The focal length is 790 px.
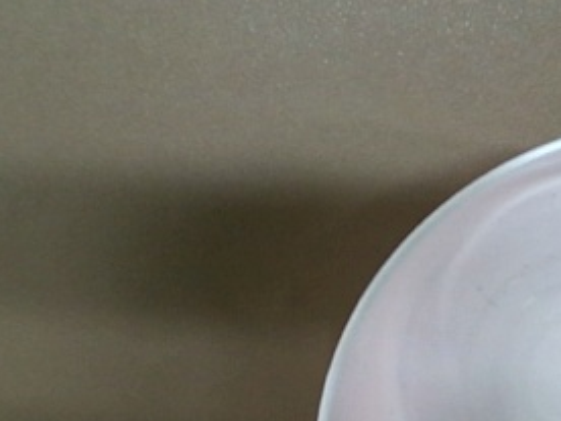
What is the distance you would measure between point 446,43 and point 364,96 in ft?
0.068

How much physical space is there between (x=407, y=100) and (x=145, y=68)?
0.057 m

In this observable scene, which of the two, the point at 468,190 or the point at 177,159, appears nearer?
the point at 468,190

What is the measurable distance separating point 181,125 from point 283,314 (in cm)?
4.7

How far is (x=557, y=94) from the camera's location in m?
0.165

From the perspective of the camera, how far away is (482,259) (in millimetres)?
167

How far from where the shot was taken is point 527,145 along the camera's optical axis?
16.7 cm

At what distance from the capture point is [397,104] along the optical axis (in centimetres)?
16.8

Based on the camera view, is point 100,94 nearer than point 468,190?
No

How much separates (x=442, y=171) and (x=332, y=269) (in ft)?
0.106

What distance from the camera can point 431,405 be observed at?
17.3 centimetres

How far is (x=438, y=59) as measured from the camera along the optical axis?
0.166m

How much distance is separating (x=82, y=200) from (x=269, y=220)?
0.136 ft

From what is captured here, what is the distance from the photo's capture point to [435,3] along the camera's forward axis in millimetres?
164

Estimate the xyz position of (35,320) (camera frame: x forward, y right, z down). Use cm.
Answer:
(18.2, -5.5, 2.5)

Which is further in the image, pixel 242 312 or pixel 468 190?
pixel 242 312

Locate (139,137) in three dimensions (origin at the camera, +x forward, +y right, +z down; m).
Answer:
(0.174, -0.030, -0.016)

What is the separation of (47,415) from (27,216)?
0.046 m

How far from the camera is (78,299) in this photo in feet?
0.593

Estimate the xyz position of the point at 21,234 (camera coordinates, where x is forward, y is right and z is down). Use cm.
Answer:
(18.0, -5.7, 0.5)

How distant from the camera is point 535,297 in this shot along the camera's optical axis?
0.169 meters
